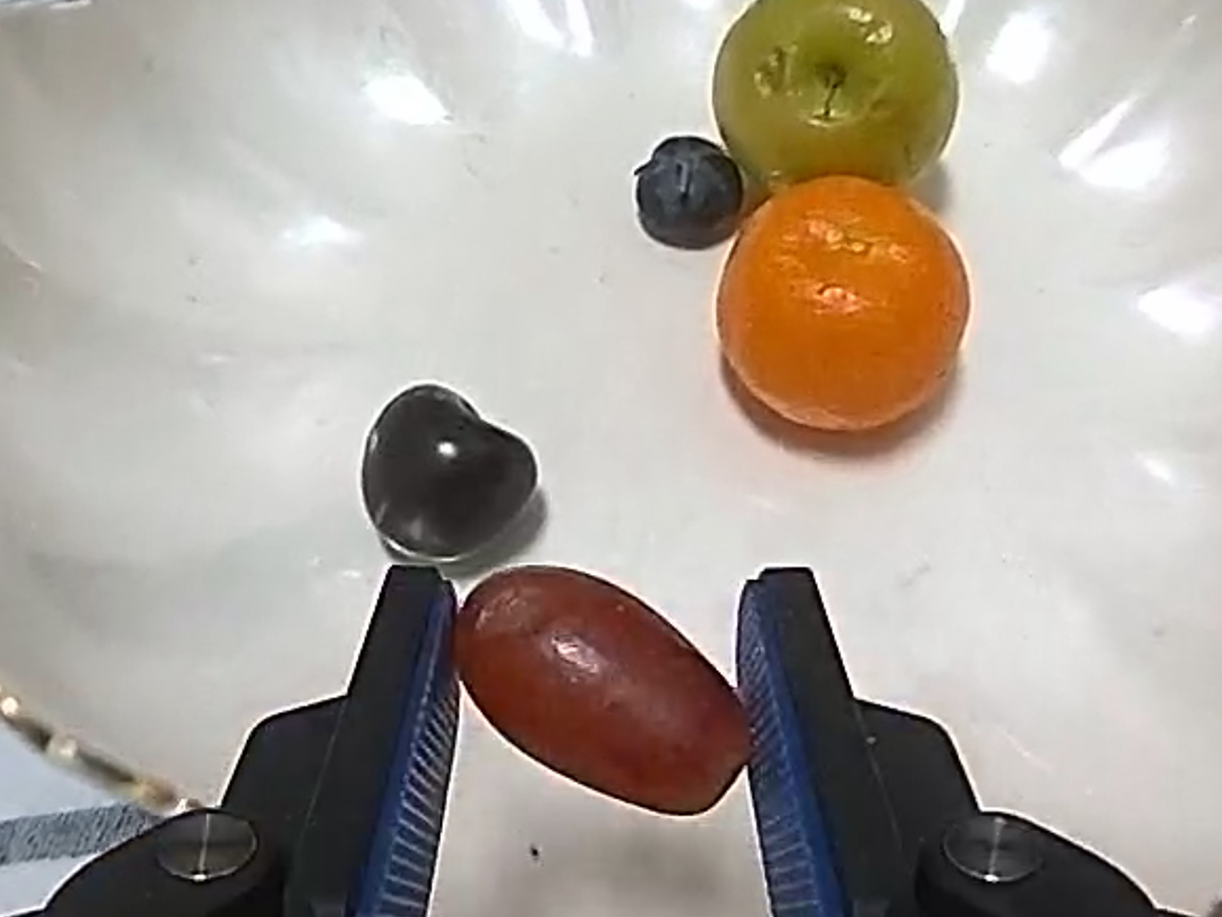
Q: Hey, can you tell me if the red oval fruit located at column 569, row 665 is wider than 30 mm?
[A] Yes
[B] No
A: [B] No
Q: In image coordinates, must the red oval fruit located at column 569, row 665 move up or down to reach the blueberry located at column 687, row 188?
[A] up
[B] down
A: [A] up
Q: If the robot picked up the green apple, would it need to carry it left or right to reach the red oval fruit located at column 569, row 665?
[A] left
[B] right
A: [A] left
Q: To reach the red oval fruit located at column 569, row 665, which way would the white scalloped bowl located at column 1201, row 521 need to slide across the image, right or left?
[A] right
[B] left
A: [B] left
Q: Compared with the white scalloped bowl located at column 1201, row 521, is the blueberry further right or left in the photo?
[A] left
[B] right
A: [A] left
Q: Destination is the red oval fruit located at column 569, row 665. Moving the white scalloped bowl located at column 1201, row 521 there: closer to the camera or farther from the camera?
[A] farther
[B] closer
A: [B] closer
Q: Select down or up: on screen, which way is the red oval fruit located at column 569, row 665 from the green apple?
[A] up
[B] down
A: [B] down
